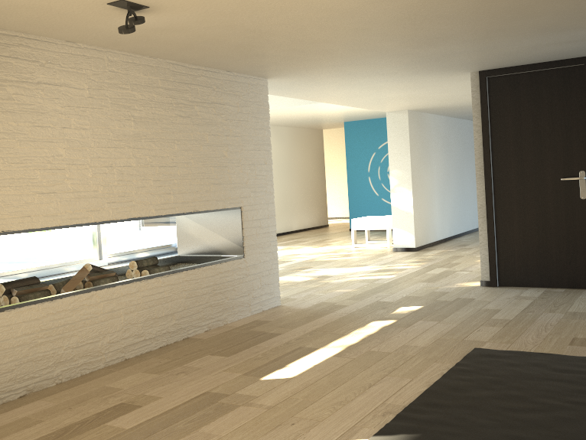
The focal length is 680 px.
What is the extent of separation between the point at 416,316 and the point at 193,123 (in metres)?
2.18

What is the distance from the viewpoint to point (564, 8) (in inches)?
154

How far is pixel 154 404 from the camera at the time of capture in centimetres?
335

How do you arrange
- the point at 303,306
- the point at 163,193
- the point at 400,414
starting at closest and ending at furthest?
the point at 400,414, the point at 163,193, the point at 303,306

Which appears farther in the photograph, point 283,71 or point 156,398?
point 283,71

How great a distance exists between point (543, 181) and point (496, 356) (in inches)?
102

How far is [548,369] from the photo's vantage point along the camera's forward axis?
11.7ft

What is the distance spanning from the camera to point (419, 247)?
9.55 meters

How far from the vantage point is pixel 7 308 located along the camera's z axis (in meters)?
3.52

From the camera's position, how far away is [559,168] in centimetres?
591

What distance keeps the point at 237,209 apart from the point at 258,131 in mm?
706

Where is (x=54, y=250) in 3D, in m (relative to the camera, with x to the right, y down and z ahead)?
(-3.18, 0.41, 8.94)

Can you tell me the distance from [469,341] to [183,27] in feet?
8.42

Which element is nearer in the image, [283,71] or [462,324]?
[462,324]

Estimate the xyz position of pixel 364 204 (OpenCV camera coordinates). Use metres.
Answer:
(1.41, -0.31, 13.51)

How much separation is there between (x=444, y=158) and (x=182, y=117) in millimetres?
6711

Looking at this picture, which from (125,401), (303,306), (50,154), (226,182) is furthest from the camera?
(303,306)

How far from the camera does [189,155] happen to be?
15.9 feet

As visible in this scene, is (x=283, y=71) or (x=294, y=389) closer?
(x=294, y=389)

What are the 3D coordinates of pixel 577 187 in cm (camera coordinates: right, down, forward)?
(241, -28, 586)

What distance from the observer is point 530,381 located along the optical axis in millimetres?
3407

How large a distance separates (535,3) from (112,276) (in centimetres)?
309

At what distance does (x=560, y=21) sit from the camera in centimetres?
427
